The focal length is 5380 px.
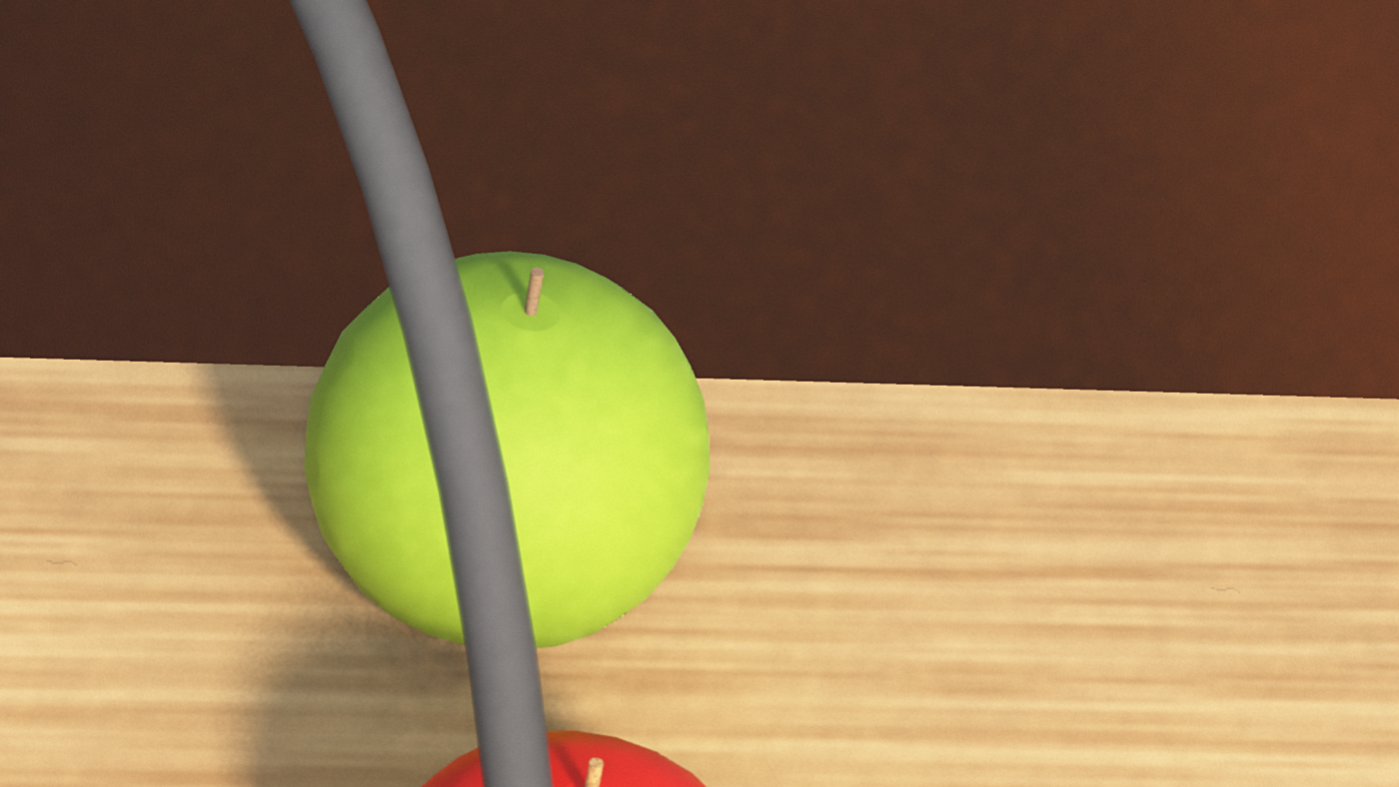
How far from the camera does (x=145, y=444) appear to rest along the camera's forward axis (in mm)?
1101

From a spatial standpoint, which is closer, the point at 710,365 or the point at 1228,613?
the point at 1228,613

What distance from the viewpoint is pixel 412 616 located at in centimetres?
104.6

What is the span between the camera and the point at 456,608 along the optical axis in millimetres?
1037

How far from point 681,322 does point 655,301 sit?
0.65 inches

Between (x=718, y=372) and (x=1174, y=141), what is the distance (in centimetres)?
28.7

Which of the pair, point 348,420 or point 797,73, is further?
point 797,73

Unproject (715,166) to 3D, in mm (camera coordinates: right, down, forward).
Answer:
(7, -101, 2399)

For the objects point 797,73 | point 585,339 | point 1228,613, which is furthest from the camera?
point 797,73

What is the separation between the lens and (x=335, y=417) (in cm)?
103.9

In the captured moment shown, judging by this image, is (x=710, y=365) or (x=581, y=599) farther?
(x=710, y=365)

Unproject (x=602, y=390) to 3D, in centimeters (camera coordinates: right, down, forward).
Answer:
(-1.9, -0.1, 103.0)

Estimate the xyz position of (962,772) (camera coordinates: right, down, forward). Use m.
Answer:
(0.052, 0.075, 1.066)

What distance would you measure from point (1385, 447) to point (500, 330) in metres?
0.225

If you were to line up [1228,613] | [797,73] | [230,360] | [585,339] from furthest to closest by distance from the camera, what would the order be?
[797,73]
[230,360]
[1228,613]
[585,339]

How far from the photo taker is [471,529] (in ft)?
1.901

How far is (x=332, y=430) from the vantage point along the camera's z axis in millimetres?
1039

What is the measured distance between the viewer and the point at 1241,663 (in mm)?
1101

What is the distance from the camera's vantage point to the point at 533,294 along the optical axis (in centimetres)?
103.2

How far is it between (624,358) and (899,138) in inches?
55.28

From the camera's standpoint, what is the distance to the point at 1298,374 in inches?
92.55

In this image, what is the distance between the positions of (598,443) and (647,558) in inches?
1.13

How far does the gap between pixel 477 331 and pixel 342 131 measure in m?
0.457
